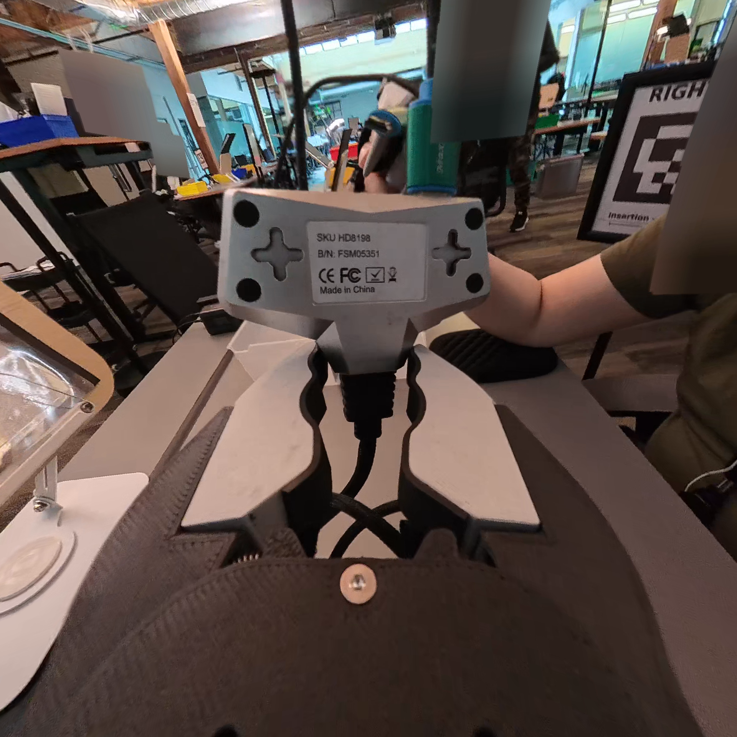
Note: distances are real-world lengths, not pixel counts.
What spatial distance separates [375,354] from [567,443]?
0.34m

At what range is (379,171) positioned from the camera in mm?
269

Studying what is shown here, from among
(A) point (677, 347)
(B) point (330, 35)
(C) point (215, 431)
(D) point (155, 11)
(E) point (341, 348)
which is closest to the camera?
(C) point (215, 431)

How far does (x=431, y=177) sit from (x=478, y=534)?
10.8 centimetres

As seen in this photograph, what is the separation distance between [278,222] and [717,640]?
38.1 cm

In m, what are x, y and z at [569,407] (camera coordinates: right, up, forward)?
(0.258, -0.051, 0.398)

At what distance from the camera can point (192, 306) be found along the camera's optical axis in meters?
0.99

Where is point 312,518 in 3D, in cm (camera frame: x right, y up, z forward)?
(-1.4, -3.7, 7.7)

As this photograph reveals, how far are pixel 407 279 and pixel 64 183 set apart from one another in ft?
10.61

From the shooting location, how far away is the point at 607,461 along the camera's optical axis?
0.33m

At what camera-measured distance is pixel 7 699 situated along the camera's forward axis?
25.0 centimetres

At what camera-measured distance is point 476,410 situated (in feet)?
0.30

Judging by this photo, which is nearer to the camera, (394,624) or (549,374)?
(394,624)

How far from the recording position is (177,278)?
1.00 metres

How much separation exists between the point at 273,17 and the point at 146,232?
5.81 m

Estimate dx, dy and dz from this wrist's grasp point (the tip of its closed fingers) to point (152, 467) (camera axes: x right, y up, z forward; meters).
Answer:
(-0.299, -0.146, 0.285)

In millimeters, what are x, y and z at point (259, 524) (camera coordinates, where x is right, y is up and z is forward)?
(-22, -32, 63)

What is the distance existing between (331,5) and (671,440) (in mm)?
6427

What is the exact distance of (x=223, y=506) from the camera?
0.215ft

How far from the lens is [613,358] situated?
150.6cm

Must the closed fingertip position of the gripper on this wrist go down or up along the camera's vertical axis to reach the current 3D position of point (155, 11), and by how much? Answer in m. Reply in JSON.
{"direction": "up", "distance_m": 4.779}

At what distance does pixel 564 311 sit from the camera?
430mm

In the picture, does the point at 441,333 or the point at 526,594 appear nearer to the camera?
the point at 526,594

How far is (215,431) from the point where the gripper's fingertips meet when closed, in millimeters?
77

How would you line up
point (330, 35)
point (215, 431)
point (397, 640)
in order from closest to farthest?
point (397, 640)
point (215, 431)
point (330, 35)

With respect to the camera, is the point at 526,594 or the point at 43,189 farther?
the point at 43,189

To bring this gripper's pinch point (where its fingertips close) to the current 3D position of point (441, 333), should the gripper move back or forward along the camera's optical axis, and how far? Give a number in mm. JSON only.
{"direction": "forward", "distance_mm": 439}
